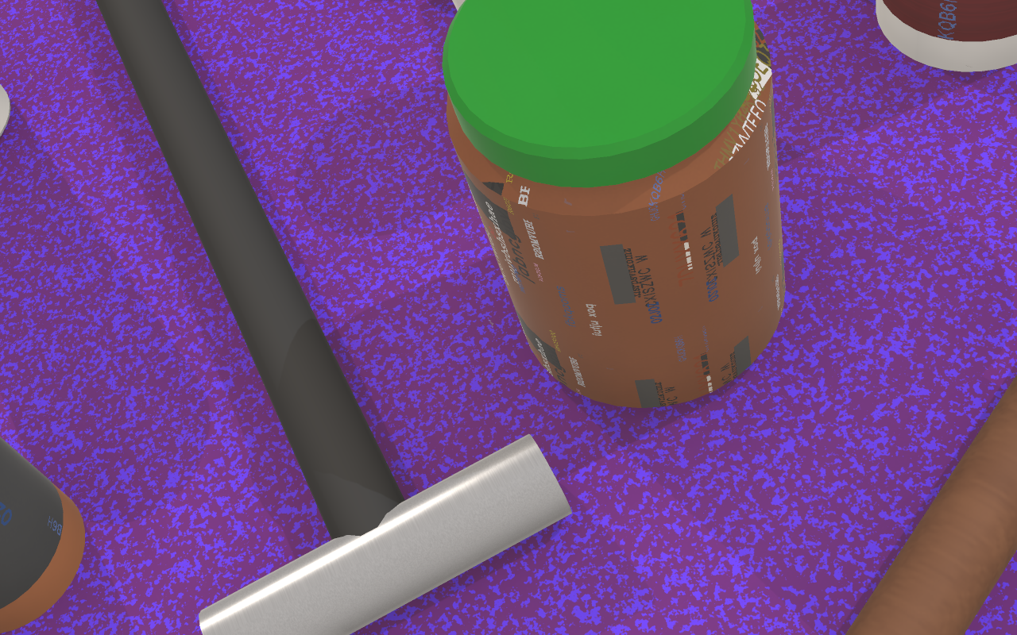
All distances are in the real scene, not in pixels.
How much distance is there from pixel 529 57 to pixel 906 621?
17.3 cm

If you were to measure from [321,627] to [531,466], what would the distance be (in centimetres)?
7.6

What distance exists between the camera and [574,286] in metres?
0.36

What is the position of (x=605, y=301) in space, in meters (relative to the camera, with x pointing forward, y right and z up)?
(0.361, 0.027, 0.004)

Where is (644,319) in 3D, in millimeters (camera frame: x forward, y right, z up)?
(368, 38, -1)

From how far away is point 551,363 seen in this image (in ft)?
1.35

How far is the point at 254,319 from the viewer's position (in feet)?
1.44

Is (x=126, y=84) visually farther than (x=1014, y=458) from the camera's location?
Yes

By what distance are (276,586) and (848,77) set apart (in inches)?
10.44

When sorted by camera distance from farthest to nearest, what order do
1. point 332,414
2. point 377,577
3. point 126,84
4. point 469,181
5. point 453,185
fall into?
point 126,84, point 453,185, point 332,414, point 377,577, point 469,181

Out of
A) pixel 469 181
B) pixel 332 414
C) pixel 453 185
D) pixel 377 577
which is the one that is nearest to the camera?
pixel 469 181

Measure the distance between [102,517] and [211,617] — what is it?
0.254ft

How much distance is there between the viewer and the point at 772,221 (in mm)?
375

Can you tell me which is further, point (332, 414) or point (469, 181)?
point (332, 414)

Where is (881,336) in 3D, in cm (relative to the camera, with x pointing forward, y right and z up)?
(41.3, 11.7, -0.6)

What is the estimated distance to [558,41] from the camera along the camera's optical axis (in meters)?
0.34

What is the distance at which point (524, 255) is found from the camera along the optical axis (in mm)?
359

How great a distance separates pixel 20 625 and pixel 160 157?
0.628ft

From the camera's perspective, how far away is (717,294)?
369 mm

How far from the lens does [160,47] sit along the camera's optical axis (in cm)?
52.0

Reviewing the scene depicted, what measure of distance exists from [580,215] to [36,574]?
0.21 metres

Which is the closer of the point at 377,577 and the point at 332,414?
the point at 377,577

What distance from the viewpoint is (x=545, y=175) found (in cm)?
32.4
